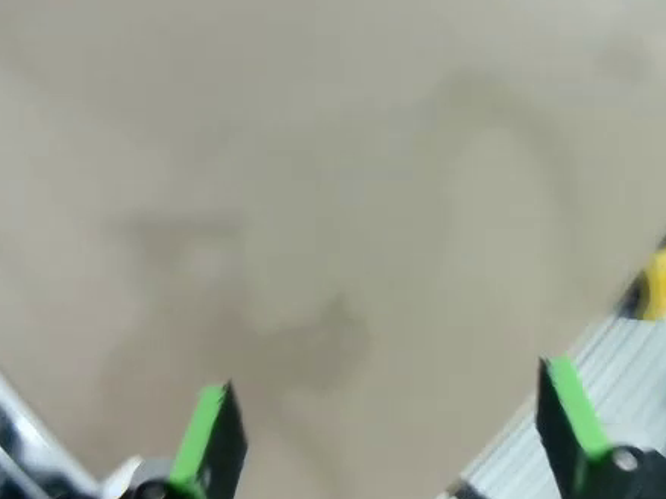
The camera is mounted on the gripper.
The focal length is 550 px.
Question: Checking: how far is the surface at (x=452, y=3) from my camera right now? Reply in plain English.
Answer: It's 37 centimetres away.

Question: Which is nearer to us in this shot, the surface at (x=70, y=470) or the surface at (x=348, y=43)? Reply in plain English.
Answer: The nearer one is the surface at (x=70, y=470).

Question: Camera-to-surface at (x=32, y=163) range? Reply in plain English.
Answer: It's 30 centimetres away.

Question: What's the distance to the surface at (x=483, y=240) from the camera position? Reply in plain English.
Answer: About 37 centimetres from the camera.

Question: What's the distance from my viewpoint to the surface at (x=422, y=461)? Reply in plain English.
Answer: Close to 36 centimetres.

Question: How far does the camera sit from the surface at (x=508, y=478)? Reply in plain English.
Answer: Somewhere near 53 centimetres.

